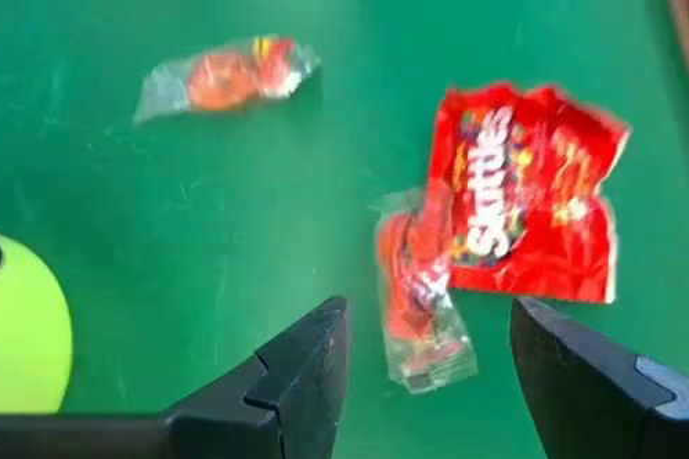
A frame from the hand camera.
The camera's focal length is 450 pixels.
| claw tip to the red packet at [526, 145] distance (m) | 0.085 |
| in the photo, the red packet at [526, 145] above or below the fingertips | above |
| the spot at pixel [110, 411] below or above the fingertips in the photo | below |
